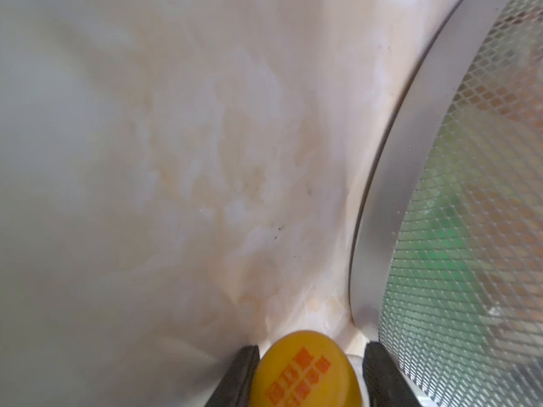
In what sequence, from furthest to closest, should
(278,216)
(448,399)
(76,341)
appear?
1. (448,399)
2. (278,216)
3. (76,341)

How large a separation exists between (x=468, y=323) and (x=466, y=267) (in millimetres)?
18

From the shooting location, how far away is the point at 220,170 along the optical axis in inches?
2.56

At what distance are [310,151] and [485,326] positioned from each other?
7.4 centimetres

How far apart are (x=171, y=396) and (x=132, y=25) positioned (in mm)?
83

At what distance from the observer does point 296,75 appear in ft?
0.223

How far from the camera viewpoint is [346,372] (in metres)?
0.073

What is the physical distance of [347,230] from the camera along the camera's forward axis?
112 millimetres

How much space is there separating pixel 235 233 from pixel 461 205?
2.73 inches

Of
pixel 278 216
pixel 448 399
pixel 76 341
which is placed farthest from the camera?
pixel 448 399

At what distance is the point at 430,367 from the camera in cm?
10.6

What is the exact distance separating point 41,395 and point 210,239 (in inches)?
1.53

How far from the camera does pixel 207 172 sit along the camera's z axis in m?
0.063

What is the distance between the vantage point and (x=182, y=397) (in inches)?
3.37

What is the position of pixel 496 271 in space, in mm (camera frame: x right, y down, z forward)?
(66, 19, 77)

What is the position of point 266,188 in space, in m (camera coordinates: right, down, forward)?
(-0.001, -0.004, 0.075)

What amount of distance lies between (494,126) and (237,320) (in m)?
0.094

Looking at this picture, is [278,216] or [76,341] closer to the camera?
[76,341]

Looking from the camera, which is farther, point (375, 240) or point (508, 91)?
point (375, 240)

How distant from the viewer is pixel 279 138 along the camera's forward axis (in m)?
0.072

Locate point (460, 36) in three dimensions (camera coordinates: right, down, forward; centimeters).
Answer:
(6.7, -5.5, 9.2)

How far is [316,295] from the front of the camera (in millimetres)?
115

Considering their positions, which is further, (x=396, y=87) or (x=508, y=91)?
(x=396, y=87)
